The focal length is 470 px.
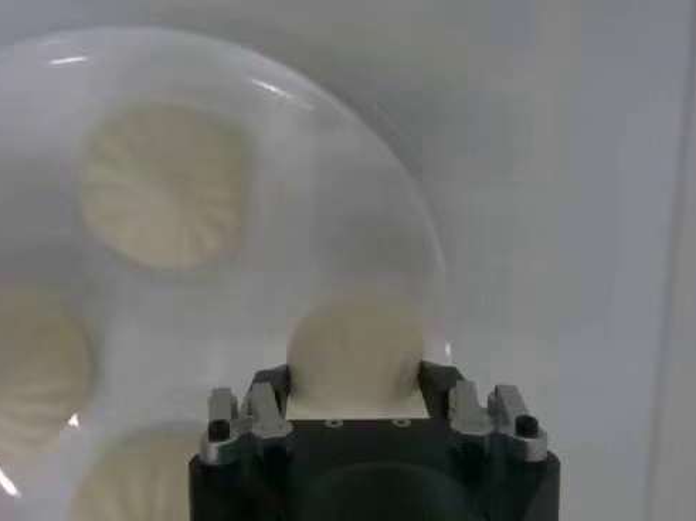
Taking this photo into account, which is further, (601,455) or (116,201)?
(601,455)

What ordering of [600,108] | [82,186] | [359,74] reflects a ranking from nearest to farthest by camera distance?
[82,186]
[359,74]
[600,108]

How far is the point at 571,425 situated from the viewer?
338mm

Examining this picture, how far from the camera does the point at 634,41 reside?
338mm

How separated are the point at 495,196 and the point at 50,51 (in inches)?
10.14

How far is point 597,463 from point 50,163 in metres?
0.41

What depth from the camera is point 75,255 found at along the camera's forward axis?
9.08 inches

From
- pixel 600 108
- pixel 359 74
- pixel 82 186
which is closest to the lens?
pixel 82 186

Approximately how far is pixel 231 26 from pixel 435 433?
0.763 ft

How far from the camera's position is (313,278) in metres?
0.27

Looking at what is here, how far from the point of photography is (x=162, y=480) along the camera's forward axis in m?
0.25

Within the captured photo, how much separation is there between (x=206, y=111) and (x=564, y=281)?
0.849 feet

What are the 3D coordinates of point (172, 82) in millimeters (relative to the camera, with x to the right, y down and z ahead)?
(-87, -88, 229)

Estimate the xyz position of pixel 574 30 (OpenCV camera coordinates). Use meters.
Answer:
(0.154, -0.157, 0.323)

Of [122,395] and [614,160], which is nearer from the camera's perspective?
[122,395]

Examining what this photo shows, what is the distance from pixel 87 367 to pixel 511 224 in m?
0.27

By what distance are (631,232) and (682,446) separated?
0.548 ft

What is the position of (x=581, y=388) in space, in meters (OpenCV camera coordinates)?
(0.169, 0.093, 0.339)

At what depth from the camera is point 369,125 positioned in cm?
28.1

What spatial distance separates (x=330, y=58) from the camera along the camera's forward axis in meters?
0.27

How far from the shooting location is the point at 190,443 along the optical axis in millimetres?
251

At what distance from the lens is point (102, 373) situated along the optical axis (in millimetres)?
236

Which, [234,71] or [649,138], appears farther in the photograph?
[649,138]
